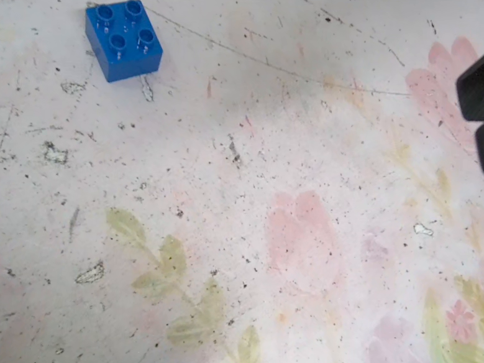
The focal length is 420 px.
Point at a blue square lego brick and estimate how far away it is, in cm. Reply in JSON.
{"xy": [121, 32], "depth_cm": 22.9}
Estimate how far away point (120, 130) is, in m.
0.239
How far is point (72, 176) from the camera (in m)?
0.224
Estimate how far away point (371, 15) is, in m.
0.338
